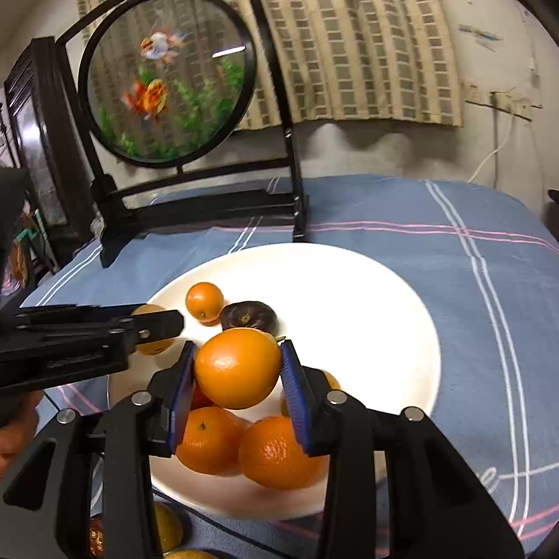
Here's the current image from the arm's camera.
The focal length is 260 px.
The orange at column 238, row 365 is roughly 4 centimeters across.
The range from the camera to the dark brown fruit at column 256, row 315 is 21 centimeters.
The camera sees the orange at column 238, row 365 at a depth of 10 centimeters.
